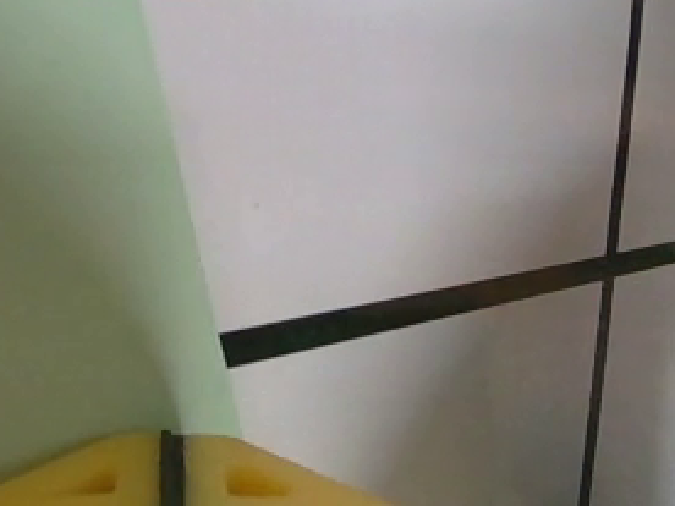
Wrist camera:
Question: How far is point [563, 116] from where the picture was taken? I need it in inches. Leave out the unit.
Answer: 5.7

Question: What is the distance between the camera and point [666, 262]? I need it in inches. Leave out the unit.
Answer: 7.1

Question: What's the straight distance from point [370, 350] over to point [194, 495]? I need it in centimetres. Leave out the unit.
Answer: 4.5

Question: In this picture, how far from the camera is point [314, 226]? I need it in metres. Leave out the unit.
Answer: 0.109

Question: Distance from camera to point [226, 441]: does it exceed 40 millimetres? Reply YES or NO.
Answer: YES.

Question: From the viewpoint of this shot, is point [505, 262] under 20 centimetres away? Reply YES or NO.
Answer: YES.

